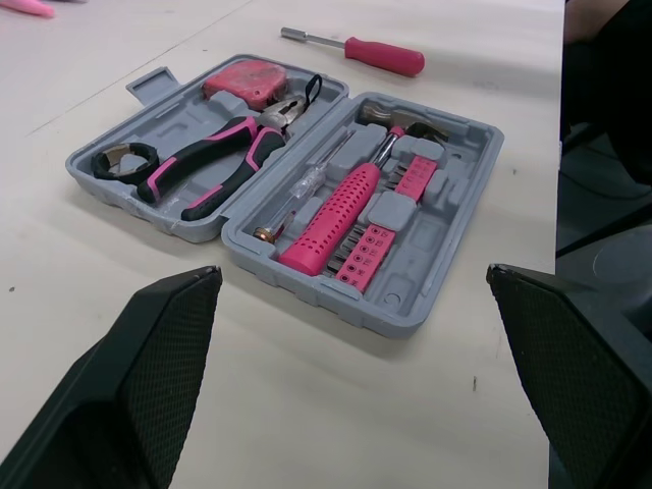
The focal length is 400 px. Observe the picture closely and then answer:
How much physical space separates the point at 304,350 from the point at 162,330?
0.431 ft

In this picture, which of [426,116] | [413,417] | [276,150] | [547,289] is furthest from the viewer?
[426,116]

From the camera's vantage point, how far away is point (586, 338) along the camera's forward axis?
6.5 cm

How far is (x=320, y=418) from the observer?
0.173 meters

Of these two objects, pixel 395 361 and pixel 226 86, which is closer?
pixel 395 361

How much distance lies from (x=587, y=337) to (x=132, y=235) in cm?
23.6

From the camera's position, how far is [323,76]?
33.8 cm

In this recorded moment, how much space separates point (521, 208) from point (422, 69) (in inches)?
7.73

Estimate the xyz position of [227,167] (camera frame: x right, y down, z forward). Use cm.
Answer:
(-6.6, -5.2, 26.9)

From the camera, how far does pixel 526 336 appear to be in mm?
85

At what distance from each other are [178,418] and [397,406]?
124mm

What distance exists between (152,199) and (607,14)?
0.990m

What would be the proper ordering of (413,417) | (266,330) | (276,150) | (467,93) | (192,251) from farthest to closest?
(467,93) > (276,150) > (192,251) > (266,330) > (413,417)

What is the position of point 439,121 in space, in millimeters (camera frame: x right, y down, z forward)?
(88, -95, 307)

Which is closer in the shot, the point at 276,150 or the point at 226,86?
the point at 276,150

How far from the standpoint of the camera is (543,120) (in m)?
0.346

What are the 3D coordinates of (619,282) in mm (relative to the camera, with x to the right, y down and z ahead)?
(242, 31, 324)

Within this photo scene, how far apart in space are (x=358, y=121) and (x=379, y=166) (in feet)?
0.215

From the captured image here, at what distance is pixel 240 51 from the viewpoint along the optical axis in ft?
1.383

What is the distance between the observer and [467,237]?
0.249 metres

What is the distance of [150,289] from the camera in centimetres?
7.6

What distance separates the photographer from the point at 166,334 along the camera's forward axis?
7.0cm
